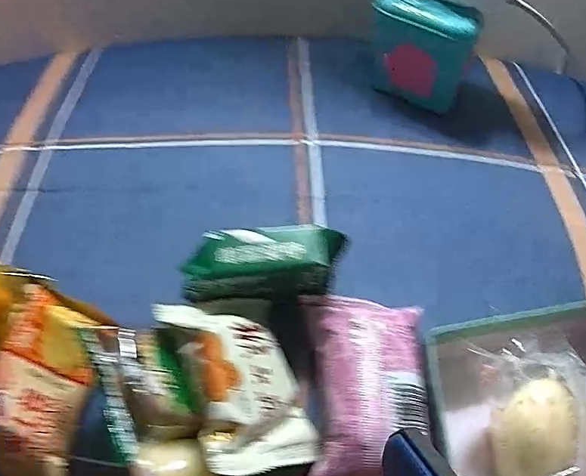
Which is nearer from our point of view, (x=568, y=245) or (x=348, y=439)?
(x=348, y=439)

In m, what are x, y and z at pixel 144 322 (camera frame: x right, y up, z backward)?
(-0.081, -0.046, -0.241)

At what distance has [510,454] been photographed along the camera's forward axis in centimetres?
17.7

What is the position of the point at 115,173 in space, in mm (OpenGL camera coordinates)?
(-122, 48, -307)

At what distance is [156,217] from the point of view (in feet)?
0.93

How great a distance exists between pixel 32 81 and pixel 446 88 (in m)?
0.37

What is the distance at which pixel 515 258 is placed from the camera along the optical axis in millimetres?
287

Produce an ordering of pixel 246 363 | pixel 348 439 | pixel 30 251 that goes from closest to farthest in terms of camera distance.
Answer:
pixel 348 439
pixel 246 363
pixel 30 251

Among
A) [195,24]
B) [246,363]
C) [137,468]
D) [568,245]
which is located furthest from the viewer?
[195,24]

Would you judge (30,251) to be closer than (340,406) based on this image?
No

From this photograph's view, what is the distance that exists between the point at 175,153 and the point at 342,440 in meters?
0.23

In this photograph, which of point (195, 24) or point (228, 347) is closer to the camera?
point (228, 347)

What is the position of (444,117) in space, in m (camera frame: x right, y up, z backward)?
(0.130, 0.102, -0.369)

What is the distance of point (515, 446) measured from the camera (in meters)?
0.18

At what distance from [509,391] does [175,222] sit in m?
0.21

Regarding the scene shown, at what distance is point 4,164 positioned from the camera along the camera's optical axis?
0.31m

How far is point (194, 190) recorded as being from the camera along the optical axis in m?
0.30

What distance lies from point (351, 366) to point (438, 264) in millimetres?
107

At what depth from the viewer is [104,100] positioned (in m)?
0.36

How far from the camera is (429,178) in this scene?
322mm

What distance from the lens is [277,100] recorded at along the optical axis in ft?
1.19

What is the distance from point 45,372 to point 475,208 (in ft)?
0.93

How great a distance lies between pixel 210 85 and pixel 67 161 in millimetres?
135
